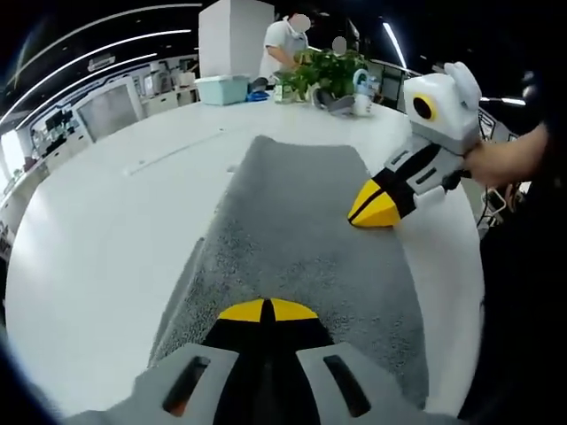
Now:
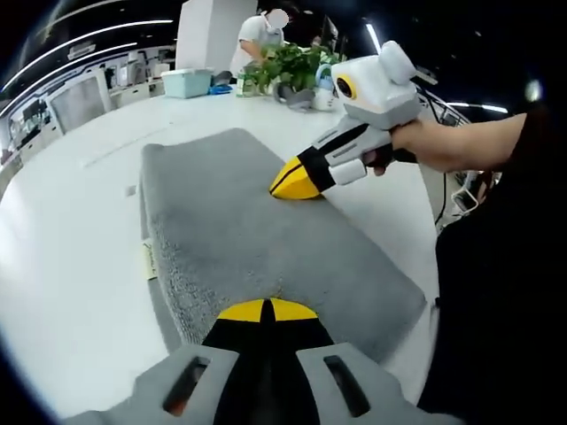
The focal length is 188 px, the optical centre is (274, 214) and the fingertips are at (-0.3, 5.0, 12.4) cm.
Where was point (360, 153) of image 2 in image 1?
[441, 179]
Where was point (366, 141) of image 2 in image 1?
[444, 166]
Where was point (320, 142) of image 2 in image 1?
[394, 163]
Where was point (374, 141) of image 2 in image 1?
[451, 166]
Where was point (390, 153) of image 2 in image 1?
[459, 175]
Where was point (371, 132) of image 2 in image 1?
[447, 156]
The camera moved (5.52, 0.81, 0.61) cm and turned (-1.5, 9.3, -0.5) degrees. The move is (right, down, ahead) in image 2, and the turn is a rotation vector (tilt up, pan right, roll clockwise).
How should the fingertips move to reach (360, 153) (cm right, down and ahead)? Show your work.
Match in image 1: (441, 179)
Lens distortion: too large to triangulate
Depth ≈ 14.4 cm
Right of the camera ≈ 7.4 cm
Down from the camera ≈ -5.3 cm
From the fingertips = (right, down, depth) - fingertips = (7.4, -5.3, 14.4) - (-0.3, 5.0, 12.4) = (7.7, -10.3, 2.0) cm
Between the fingers? no
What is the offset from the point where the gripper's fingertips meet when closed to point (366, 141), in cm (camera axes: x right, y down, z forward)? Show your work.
Match in image 1: (444, 166)
Lens distortion: too large to triangulate
Depth ≈ 14.6 cm
Right of the camera ≈ 8.4 cm
Down from the camera ≈ -6.7 cm
From the fingertips = (right, down, depth) - fingertips = (8.4, -6.7, 14.6) - (-0.3, 5.0, 12.4) = (8.7, -11.7, 2.2) cm
Between the fingers? no
